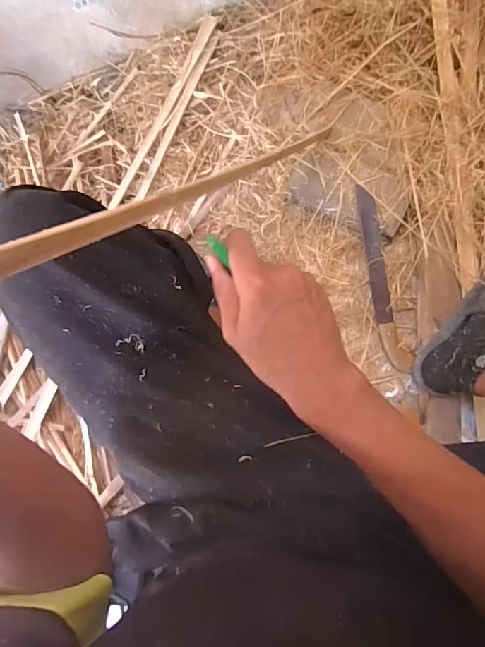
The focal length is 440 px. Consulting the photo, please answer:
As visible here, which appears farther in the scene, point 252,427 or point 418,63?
point 418,63

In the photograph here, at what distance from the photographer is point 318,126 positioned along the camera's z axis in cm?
74.3

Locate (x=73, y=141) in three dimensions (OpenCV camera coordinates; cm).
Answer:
(-34.0, -36.8, 86.4)

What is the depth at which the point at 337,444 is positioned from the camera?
30.2 cm

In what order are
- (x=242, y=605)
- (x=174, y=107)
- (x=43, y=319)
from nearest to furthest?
(x=242, y=605), (x=43, y=319), (x=174, y=107)

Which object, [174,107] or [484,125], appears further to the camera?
[174,107]

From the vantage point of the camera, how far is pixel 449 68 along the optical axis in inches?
27.84

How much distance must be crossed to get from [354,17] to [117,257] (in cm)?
68.3

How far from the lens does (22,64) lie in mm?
758

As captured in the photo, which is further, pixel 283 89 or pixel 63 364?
pixel 283 89

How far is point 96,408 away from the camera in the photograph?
394 mm

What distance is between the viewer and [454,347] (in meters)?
0.637

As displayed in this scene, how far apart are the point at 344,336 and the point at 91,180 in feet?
1.879

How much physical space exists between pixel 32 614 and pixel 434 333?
0.631 m

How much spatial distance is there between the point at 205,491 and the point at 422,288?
503mm

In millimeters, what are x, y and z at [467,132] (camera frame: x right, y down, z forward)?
(384, -325, 703)

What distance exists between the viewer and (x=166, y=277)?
41.0 cm

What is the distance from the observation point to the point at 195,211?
2.691 feet

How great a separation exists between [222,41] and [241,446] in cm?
75.9

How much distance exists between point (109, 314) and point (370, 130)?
0.588 meters

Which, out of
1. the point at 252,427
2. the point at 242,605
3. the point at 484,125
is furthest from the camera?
the point at 484,125

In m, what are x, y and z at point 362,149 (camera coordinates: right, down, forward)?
(0.207, -0.300, 0.720)

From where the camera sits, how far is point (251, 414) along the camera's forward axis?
0.415m
